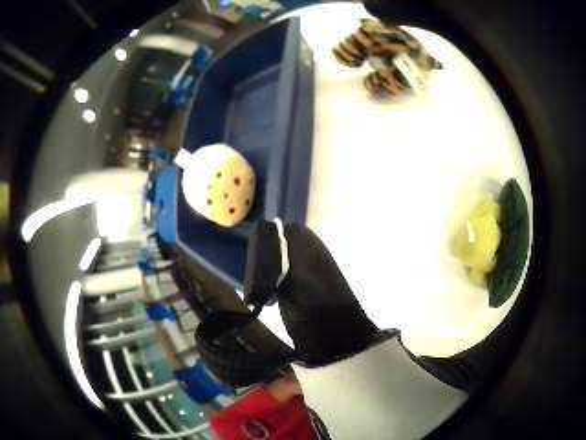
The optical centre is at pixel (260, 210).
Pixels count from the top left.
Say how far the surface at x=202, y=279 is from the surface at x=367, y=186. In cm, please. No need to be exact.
253 cm
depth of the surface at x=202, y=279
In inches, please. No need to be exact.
83 in
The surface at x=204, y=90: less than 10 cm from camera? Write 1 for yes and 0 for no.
0
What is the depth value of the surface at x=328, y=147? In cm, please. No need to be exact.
16 cm
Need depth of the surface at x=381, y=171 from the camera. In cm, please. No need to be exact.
12 cm
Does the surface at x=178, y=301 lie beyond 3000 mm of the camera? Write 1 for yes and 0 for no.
0
